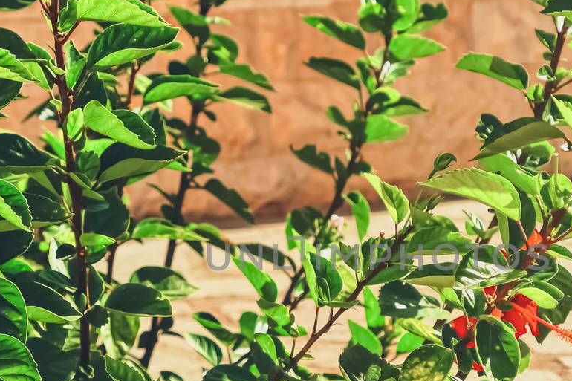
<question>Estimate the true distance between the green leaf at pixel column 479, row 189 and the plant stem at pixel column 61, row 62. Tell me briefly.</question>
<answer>About 0.27 metres, straight-line.</answer>
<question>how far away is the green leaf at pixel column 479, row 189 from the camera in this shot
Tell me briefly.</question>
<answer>Somewhere near 1.37 metres.</answer>
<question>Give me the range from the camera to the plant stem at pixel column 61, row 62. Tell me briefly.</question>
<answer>About 1.35 metres.</answer>
